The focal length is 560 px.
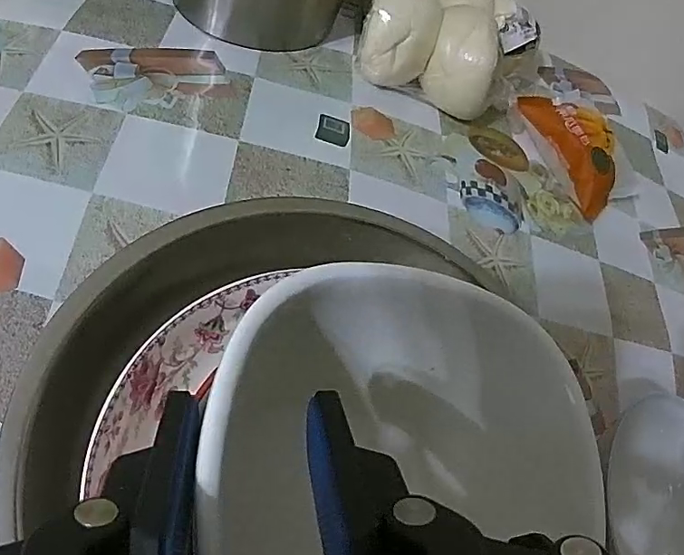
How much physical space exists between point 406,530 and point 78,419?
0.402 feet

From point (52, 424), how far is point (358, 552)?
0.388ft

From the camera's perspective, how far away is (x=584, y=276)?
36.7 centimetres

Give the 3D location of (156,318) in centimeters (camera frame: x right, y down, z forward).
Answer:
(-6.4, 1.4, 18.4)

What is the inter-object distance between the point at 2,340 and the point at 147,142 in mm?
136

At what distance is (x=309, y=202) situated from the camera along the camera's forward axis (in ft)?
0.752

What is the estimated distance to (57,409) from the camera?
0.153 meters

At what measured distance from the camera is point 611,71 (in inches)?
20.28

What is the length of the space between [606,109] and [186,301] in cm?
47.8

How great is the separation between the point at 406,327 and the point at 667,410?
0.217m

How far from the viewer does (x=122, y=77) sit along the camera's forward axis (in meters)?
0.305

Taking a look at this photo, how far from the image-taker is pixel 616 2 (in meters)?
0.449

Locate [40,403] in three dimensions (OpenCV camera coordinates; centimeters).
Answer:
(-9.0, 3.9, 14.9)

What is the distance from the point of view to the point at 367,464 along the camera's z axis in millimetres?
95

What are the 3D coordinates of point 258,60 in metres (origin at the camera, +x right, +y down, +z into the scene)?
(-0.053, -0.148, 0.355)

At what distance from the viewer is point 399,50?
344mm

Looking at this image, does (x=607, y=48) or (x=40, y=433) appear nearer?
(x=40, y=433)

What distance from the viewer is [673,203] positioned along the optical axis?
1.553 feet

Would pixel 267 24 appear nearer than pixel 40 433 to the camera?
No

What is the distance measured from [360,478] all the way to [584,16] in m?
0.531

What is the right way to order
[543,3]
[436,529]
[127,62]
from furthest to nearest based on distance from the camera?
[543,3]
[127,62]
[436,529]

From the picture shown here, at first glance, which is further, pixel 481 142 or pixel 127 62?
pixel 481 142

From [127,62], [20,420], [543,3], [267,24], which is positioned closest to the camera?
[20,420]
